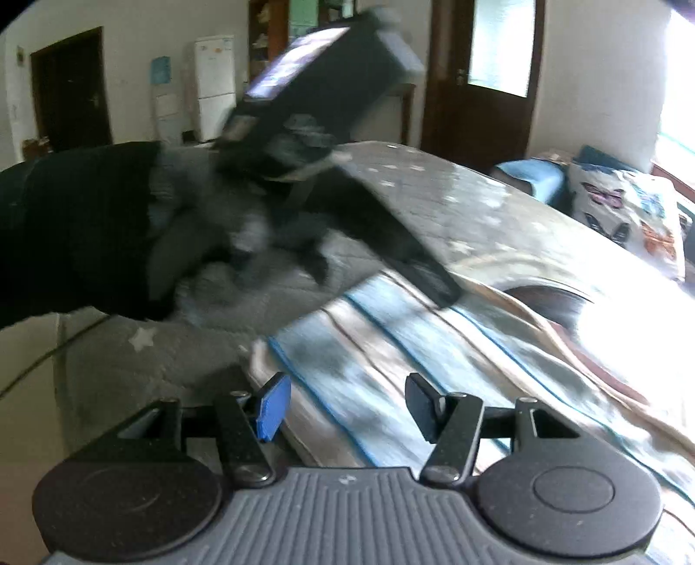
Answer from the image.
Weighing the spot at pixel (327, 266) against the spot at pixel (212, 507) for camera distance, the nearer is the spot at pixel (212, 507).
The z-distance from the camera to the spot at pixel (506, 374) is 8.0 in.
Of the spot at pixel (198, 287) and the spot at pixel (113, 367), the one farther from the camera is the spot at pixel (113, 367).
Seen from the camera, the spot at pixel (148, 58) lies at a depth of 101.7 in.
The camera's distance to the spot at pixel (550, 483) comes out to 1.8 in.
